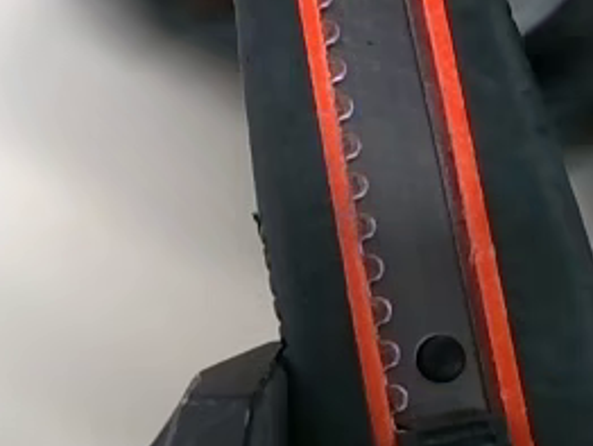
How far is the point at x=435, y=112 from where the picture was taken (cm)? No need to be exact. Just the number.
10

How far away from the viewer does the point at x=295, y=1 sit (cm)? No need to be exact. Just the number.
11

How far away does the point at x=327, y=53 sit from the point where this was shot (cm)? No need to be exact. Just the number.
11

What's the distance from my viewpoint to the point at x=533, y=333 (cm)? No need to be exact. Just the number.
9

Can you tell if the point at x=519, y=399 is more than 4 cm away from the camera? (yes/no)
yes

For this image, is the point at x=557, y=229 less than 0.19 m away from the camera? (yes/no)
yes

